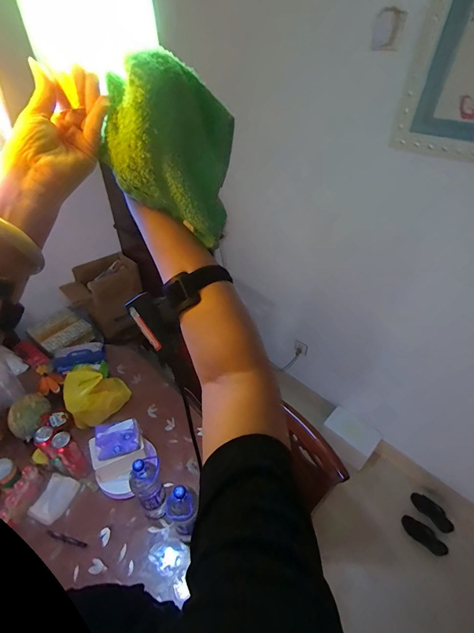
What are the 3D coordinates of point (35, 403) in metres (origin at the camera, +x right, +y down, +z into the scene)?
(-0.744, 0.322, 1.151)

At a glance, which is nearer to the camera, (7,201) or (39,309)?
(7,201)

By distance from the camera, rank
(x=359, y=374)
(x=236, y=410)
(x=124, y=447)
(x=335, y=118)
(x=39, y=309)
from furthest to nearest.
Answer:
1. (x=359, y=374)
2. (x=39, y=309)
3. (x=335, y=118)
4. (x=124, y=447)
5. (x=236, y=410)

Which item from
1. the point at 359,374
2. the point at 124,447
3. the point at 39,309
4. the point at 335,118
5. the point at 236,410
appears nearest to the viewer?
the point at 236,410

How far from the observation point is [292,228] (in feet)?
5.928

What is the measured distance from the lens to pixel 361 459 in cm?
184.0

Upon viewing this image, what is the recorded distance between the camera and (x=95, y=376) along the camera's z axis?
1162 mm

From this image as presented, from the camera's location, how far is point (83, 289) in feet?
5.595

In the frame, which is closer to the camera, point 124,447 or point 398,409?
point 124,447

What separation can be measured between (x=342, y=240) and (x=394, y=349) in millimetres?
672

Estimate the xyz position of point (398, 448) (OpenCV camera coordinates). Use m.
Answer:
(0.930, 0.756, 1.791)

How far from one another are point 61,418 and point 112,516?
16.35 inches

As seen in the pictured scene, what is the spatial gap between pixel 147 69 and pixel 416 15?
1.094 m

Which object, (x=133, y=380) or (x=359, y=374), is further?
(x=359, y=374)

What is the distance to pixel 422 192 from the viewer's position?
4.761 ft

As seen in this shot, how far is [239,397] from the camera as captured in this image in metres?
0.253

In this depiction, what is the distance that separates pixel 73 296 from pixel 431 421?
2060 mm

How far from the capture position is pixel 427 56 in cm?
94.5

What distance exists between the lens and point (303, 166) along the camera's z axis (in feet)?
5.254

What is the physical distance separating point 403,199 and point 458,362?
859 millimetres

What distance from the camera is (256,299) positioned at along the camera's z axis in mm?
2057

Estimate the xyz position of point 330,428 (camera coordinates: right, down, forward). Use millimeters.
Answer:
(571, 682, 1904)

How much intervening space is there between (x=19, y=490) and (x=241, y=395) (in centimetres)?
110.5
